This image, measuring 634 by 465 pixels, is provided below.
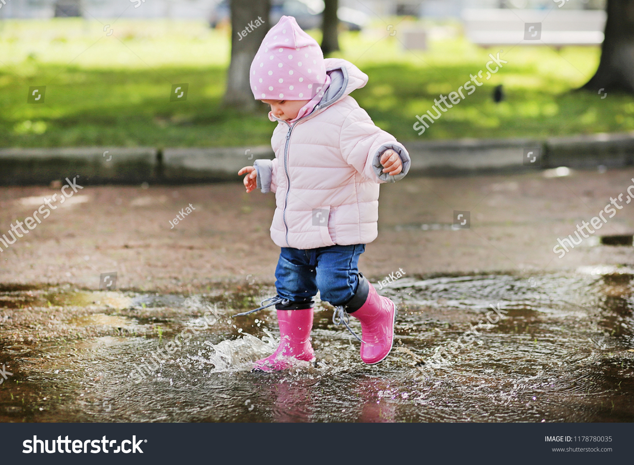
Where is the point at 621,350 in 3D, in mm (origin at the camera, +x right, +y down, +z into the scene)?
(1401, 541, 3490)

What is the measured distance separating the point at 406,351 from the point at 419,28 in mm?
18413

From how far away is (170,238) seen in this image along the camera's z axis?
17.5 ft

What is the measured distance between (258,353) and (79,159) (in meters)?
4.19

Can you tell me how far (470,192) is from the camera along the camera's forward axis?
6809 mm

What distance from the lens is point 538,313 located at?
4.00 metres

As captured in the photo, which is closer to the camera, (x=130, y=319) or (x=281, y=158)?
(x=281, y=158)

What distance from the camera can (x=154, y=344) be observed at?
3506 mm

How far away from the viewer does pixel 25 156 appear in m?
6.93

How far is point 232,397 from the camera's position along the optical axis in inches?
116

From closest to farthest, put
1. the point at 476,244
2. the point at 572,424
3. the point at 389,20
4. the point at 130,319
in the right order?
the point at 572,424, the point at 130,319, the point at 476,244, the point at 389,20

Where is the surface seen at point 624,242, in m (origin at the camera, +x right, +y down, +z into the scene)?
(2.18, 0.07, 5.37)

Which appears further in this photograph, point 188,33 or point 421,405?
point 188,33

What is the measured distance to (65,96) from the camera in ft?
33.9

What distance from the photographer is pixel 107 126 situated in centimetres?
822

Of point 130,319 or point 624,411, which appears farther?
point 130,319

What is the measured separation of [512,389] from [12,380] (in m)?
2.03

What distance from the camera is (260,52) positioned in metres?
2.96

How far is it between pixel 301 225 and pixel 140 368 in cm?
94

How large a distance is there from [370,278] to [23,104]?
6.38 metres

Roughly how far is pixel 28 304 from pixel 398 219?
2990mm

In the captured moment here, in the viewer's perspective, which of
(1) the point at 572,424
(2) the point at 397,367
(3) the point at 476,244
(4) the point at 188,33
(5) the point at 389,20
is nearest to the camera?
(1) the point at 572,424

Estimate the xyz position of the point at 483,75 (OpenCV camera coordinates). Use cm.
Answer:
(290, -274, 1321)
